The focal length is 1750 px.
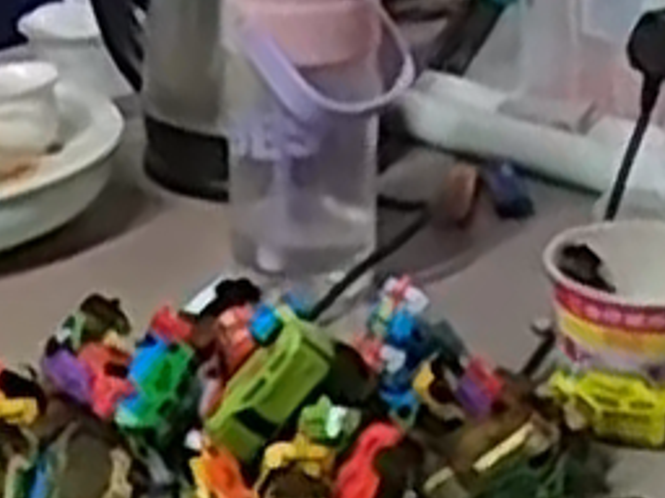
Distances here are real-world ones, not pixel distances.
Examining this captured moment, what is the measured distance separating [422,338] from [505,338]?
0.126 metres

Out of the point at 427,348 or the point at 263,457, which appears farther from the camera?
the point at 427,348

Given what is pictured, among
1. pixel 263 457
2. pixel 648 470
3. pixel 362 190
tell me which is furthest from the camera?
pixel 362 190

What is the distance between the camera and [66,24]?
4.008ft

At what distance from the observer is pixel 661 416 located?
2.666ft

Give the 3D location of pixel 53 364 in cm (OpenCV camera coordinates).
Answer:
(-12.1, 5.0, 75.3)

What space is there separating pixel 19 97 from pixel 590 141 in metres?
0.352

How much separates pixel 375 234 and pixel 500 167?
5.64 inches

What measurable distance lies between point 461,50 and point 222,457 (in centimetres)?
61.7

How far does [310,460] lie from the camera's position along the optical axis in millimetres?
705

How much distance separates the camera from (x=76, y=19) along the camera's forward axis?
3.978ft

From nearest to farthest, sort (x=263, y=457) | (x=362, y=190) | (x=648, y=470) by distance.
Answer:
(x=263, y=457), (x=648, y=470), (x=362, y=190)

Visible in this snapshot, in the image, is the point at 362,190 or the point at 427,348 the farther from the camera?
the point at 362,190

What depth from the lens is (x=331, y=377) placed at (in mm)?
725

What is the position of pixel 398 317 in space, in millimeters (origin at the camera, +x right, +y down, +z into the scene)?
(31, 32, 814)

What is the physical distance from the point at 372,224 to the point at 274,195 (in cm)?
5.7

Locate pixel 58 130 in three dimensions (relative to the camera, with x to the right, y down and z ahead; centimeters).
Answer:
(-16.8, -7.3, 107.1)

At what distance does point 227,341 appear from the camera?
75.1 centimetres

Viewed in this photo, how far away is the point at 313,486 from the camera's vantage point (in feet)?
2.280

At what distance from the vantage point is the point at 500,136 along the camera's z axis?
3.727 feet

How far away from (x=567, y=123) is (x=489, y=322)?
24.1 centimetres

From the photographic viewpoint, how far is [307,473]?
27.48 inches
